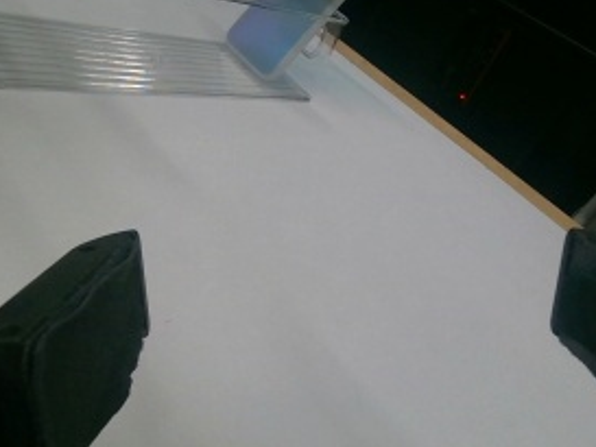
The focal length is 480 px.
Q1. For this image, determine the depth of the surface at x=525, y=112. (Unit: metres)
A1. Estimated at 1.706 m.

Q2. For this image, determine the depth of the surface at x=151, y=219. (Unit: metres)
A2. Estimated at 0.232 m.

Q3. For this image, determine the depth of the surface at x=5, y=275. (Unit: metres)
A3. Estimated at 0.180 m.

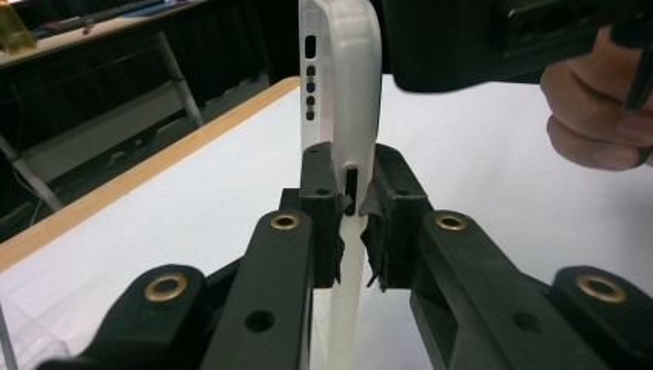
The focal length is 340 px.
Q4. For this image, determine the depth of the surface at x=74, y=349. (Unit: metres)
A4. Estimated at 0.240 m.

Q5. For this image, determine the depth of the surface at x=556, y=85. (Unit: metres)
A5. Estimated at 0.136 m.

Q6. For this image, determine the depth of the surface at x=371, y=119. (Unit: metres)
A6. Estimated at 0.090 m.

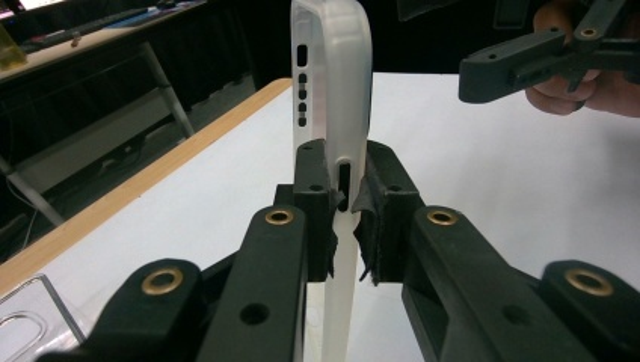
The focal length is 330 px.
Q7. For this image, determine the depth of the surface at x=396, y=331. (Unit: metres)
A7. Estimated at 0.221 m.

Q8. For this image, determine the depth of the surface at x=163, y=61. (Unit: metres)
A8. Estimated at 2.053 m.

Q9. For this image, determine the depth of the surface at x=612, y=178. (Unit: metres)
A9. Estimated at 0.288 m.

